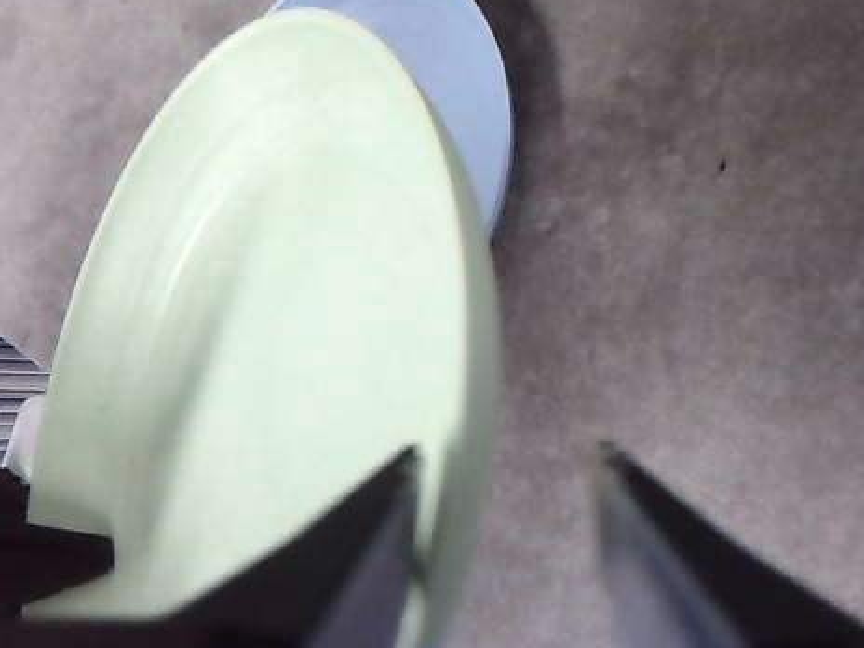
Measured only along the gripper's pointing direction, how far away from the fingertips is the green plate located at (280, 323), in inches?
3.8 in along the approach axis.

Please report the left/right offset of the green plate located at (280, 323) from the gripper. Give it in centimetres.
Close to 6.3 cm to the left.

